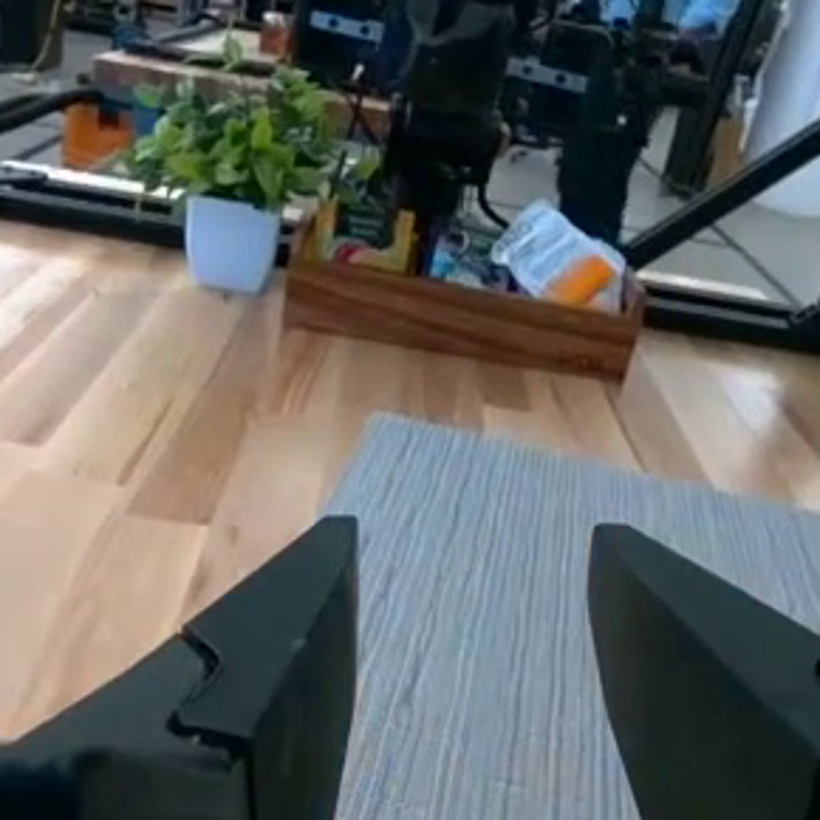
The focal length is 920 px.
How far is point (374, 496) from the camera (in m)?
0.45
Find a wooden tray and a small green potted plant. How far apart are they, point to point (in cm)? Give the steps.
Wooden tray: at (352, 301), depth ≈ 62.3 cm
Small green potted plant: at (244, 151), depth ≈ 60.3 cm
Offset across the image ≈ 11.9 cm
Depth offset = 62.3 - 60.3 = 2.0 cm
Straight-line distance = √(offset across the image² + depth offset²) = √(11.9² + 2.0²) = 12.1 cm
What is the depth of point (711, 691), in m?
0.07
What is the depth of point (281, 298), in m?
0.68
